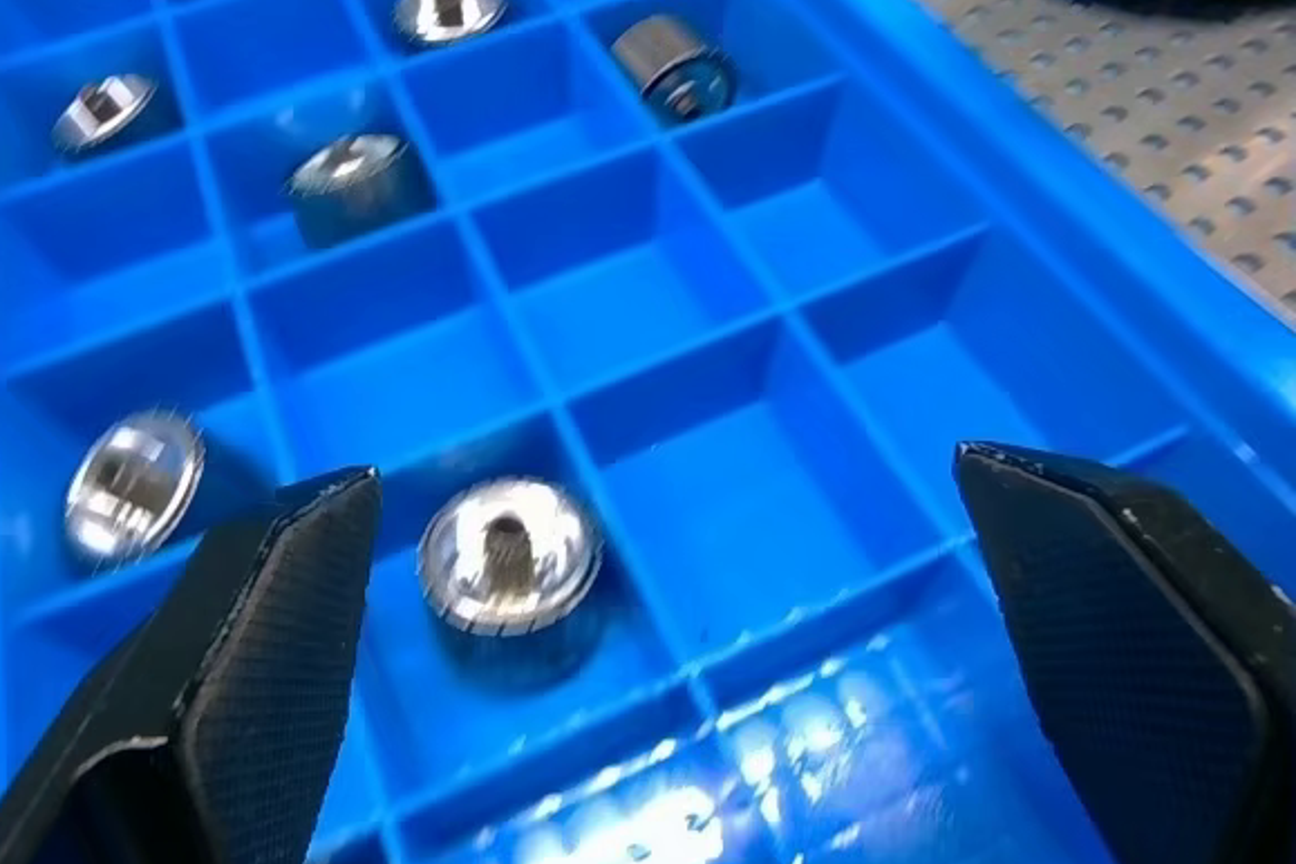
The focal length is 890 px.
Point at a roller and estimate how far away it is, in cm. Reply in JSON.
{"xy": [511, 556], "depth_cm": 15.9}
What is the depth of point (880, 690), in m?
0.162
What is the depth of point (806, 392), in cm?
18.2
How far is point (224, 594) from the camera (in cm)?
7.0
